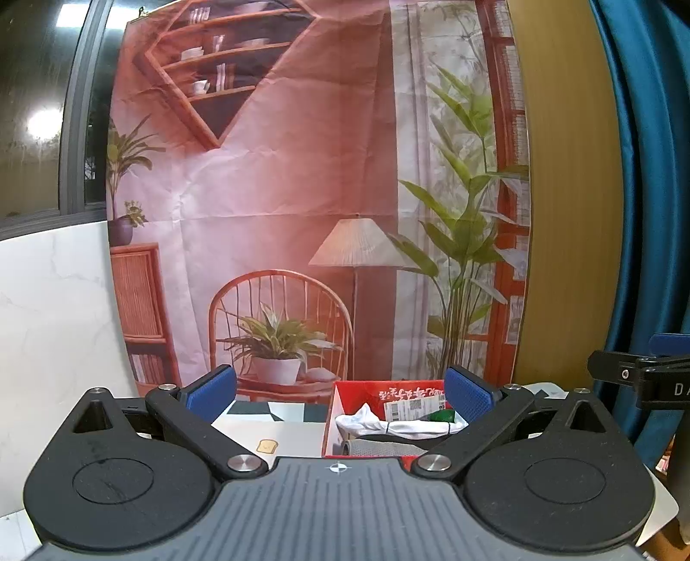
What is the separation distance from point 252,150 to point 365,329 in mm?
528

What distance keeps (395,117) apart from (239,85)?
1.292ft

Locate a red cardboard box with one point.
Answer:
[345, 395]

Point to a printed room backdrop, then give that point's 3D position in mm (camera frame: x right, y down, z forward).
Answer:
(301, 194), at (-91, -226, 733)

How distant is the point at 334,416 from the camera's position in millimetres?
523

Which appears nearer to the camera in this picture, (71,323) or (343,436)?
(343,436)

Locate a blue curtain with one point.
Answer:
(647,172)

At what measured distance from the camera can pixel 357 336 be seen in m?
0.829

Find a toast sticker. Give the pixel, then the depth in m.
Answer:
[266, 446], 0.577 m

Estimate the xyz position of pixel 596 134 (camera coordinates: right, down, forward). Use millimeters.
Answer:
(704, -429, 591)

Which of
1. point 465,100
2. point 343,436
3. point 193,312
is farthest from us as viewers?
point 193,312

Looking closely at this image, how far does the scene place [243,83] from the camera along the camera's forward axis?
646mm

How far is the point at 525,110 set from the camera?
2.154 feet

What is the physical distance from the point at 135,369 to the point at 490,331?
3.546 feet

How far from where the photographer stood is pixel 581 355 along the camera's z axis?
2.474ft

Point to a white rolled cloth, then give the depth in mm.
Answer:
(405, 426), 530 mm

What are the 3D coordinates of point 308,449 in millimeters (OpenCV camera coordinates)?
(-61, 312, 575)

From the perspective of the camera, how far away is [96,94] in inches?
30.11

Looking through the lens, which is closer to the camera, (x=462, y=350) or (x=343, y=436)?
(x=343, y=436)

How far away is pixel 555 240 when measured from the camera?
0.722 meters

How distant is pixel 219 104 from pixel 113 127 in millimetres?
350

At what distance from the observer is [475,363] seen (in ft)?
2.753
